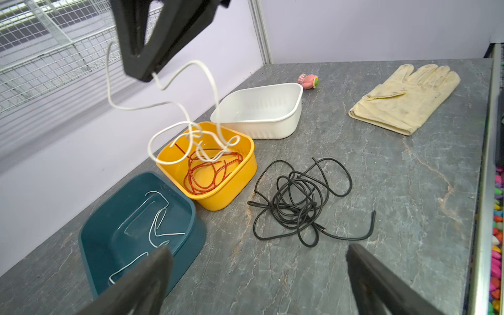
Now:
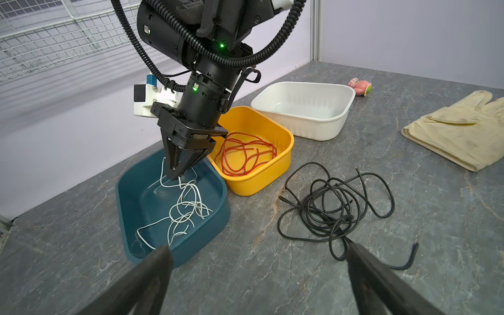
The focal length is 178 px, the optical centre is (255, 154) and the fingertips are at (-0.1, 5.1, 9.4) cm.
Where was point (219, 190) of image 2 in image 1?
[190, 211]
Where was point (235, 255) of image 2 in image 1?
[217, 272]
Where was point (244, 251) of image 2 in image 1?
[225, 265]
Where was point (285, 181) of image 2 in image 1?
[255, 185]
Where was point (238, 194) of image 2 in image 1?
[212, 210]
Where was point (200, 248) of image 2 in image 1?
[181, 276]
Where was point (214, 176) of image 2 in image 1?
[183, 199]
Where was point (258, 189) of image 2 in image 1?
[231, 199]
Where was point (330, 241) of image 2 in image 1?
[301, 231]
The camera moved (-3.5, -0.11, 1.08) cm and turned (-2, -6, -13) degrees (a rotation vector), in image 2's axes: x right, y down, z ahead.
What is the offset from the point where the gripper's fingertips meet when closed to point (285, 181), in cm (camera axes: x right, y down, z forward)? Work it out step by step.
In image 1: (255, 185)
Lens distortion: small
Without the rotation = (255, 185) rotated by (2, 6, 13) degrees = (267, 180)
Parallax in x = 267 - 285 = -18 px
Pixels from centre = 267 - 255 = 12 px
Depth = (focal length * move right - pixels from centre * move ahead) / parallax = (178 * (-3.5) - 12 * 1.08) / (-18) = (-623 - 12.96) / (-18) = -635.96 / (-18) = 35.3 cm
Right of the camera: about 6.0 cm
Down from the camera: about 5.0 cm
From the fingertips = (right, down, depth) - fingertips = (6.0, 5.0, 35.3) - (-0.1, 5.1, 9.4) = (6.1, -0.1, 25.9) cm
Between the fingers? no
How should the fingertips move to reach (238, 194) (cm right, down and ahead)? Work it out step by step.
In image 1: (212, 210)
Lens distortion: small
Without the rotation = (212, 210) rotated by (2, 6, 13) degrees = (221, 193)
Parallax in x = 221 - 238 = -17 px
Pixels from centre = 221 - 255 = -34 px
Depth = (focal length * move right - pixels from centre * move ahead) / parallax = (178 * (-3.5) - (-34) * 1.08) / (-17) = (-623 - (-36.72)) / (-17) = -586.28 / (-17) = 34.5 cm
Right of the camera: about -3.2 cm
Down from the camera: about 7.2 cm
From the fingertips = (right, down, depth) - fingertips = (-3.2, 7.2, 34.5) - (-0.1, 5.1, 9.4) = (-3.1, 2.1, 25.1) cm
Between the fingers? no
